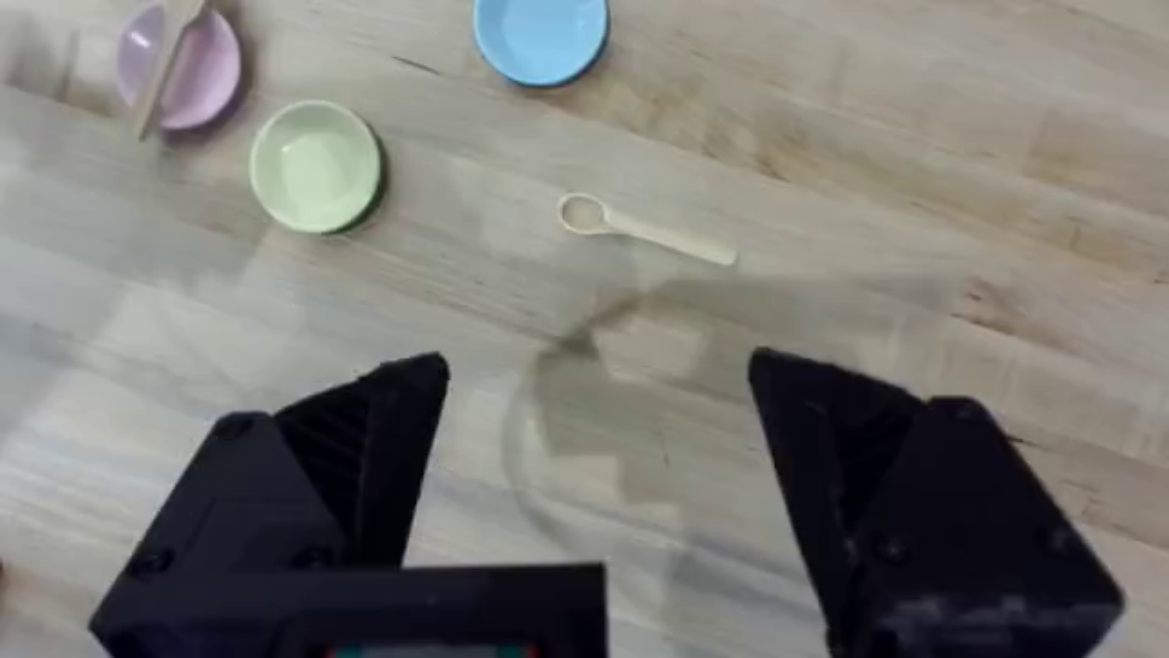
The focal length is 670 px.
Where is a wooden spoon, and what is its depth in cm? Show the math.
Pixel: (643, 231)
Edge pixels: (558, 208), (731, 246)
Apparent span = √((731 − 558)² + (246 − 208)²) = 177 px
Actual span ≈ 10.7 cm
Depth = focal length × actual span ÷ apparent span = 670 × 10.7 ÷ 177 = 40.5 cm
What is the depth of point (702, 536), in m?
0.406
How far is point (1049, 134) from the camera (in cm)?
39.3
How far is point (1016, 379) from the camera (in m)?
0.397
